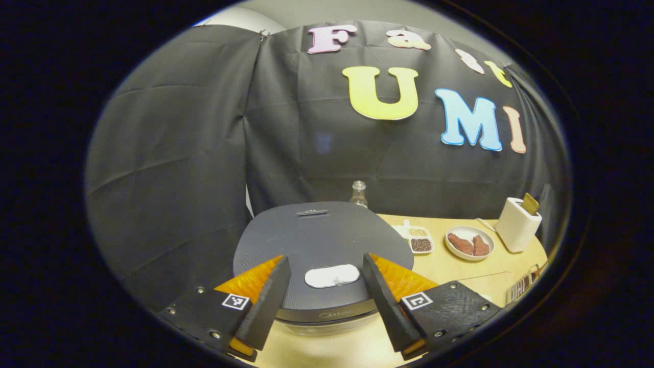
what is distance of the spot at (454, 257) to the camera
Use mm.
351 mm
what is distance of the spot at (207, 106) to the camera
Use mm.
546 mm
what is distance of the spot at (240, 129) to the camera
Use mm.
745 mm
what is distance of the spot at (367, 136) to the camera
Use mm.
648 mm
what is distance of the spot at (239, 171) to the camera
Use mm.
769 mm
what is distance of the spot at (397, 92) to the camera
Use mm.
565 mm
